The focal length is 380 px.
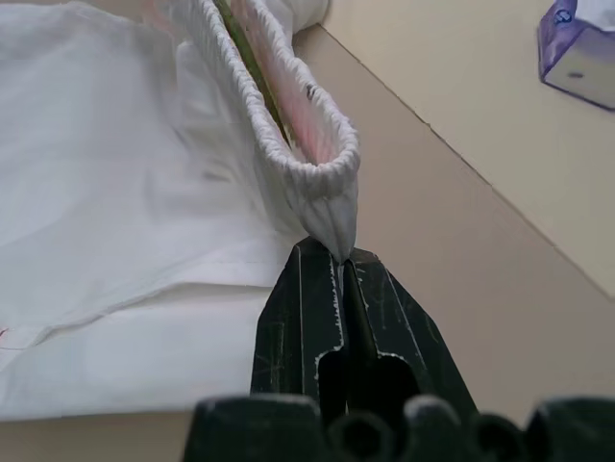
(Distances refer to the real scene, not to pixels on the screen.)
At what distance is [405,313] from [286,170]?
0.108 ft

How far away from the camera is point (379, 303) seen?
0.066 m

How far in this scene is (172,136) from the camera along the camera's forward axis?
0.232m

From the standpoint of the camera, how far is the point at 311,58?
1.045 ft

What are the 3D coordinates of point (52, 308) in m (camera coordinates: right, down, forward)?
(-0.125, 0.040, 0.188)

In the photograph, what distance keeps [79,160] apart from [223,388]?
16.8 centimetres

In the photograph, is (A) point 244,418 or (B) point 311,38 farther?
(B) point 311,38

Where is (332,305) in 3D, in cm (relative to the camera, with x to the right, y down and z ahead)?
(0.5, 1.3, 6.5)

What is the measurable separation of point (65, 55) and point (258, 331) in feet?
0.983

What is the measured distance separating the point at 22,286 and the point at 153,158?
9.6cm

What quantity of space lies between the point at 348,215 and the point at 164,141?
0.620ft

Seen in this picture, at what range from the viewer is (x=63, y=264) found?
19.7cm

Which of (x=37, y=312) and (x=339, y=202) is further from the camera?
(x=37, y=312)

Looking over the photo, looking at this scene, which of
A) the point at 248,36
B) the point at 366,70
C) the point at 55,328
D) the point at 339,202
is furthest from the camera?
the point at 366,70

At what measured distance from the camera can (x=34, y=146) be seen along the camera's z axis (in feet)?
0.768

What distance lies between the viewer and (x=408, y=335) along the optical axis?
0.062 meters

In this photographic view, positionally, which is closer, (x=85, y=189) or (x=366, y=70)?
(x=85, y=189)

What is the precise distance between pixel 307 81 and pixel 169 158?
0.527 feet

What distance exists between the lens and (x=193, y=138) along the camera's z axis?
0.228m

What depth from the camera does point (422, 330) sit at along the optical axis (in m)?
0.063

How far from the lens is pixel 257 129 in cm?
7.9

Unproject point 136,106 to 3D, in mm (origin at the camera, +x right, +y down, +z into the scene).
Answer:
(-108, -79, 245)

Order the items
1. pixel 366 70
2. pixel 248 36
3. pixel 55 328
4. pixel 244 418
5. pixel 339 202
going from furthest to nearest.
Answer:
1. pixel 366 70
2. pixel 55 328
3. pixel 248 36
4. pixel 339 202
5. pixel 244 418
